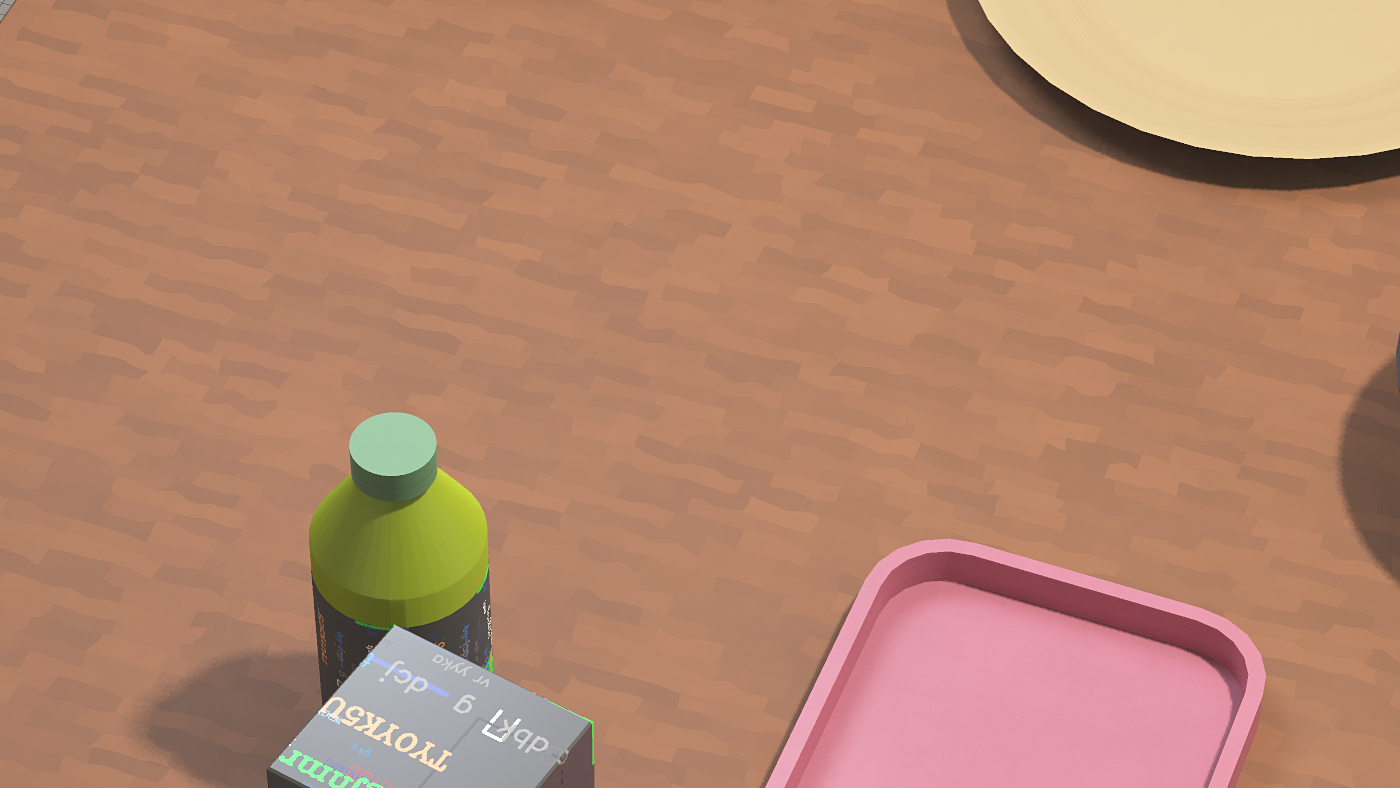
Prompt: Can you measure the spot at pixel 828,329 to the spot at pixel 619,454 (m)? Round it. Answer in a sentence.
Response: The direct distance between the spot at pixel 828,329 and the spot at pixel 619,454 works out to 0.1 m.

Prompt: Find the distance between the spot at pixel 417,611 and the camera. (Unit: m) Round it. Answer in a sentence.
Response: The distance from the camera to the spot at pixel 417,611 comes out to 1.5 m.

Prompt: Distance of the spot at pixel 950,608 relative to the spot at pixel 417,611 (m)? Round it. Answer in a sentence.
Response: The distance separating the spot at pixel 417,611 and the spot at pixel 950,608 is roughly 0.2 m.

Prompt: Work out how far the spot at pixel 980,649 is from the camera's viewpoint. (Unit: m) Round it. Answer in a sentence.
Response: Measured from the camera, the spot at pixel 980,649 is 1.7 m away.

